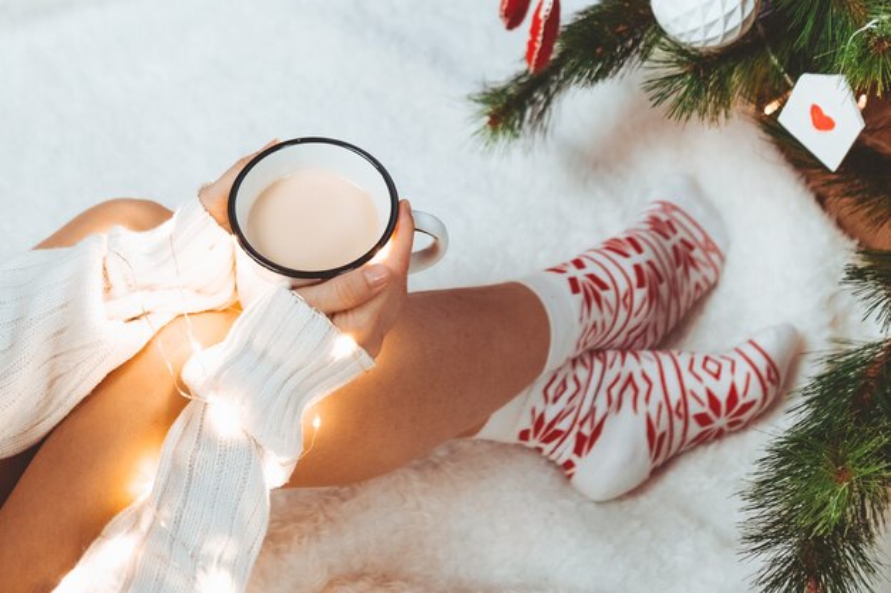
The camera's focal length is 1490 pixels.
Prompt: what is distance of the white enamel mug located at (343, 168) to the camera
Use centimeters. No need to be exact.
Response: 82 centimeters.

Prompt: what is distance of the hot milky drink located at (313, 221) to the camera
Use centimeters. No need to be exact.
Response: 81 centimeters.

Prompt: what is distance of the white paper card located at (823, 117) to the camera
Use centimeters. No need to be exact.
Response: 91 centimeters.

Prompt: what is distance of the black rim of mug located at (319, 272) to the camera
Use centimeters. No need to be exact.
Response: 78 centimeters.

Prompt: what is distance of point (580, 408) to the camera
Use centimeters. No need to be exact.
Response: 105 centimeters.

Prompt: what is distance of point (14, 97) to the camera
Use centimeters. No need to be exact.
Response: 124 centimeters.

